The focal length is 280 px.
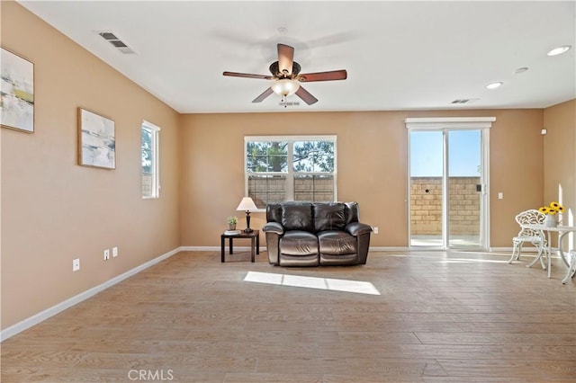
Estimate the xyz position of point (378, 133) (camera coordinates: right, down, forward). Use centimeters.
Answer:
(178, -114, 551)

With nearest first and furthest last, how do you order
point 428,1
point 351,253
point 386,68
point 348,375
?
point 348,375, point 428,1, point 386,68, point 351,253

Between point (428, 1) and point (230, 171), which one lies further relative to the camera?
point (230, 171)

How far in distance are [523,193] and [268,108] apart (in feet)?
16.9

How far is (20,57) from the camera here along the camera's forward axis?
7.60 ft

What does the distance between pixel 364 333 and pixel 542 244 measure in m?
3.61

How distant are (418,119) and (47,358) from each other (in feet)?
19.8

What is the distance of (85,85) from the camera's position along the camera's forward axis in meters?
3.08

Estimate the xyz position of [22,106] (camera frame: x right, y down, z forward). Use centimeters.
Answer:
(-221, -71, 233)

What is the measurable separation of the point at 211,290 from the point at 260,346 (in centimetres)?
139

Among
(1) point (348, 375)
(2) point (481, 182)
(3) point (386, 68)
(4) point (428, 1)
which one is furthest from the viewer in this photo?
(2) point (481, 182)

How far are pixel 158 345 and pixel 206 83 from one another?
3.33 metres

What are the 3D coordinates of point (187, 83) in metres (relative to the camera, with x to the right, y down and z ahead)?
(-1.45, -1.56, 4.03)

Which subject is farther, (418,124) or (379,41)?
(418,124)

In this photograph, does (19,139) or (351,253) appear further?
(351,253)

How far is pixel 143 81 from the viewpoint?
400cm

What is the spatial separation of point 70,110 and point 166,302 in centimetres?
222

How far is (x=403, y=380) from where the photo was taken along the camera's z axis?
5.74 ft

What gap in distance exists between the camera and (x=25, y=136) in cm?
237

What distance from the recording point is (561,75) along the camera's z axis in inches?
150

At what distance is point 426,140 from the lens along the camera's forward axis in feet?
18.1

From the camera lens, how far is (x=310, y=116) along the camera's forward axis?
18.2 ft

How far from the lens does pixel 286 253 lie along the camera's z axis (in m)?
4.30
